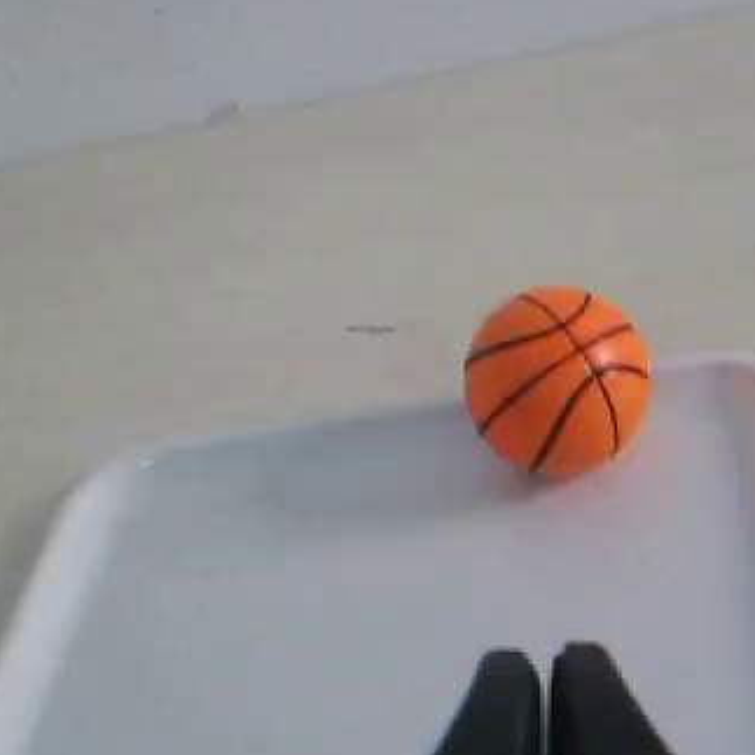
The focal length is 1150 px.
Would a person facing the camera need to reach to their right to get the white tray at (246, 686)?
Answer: yes
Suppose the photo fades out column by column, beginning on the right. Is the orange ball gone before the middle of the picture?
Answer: yes
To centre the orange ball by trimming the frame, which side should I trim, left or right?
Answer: left
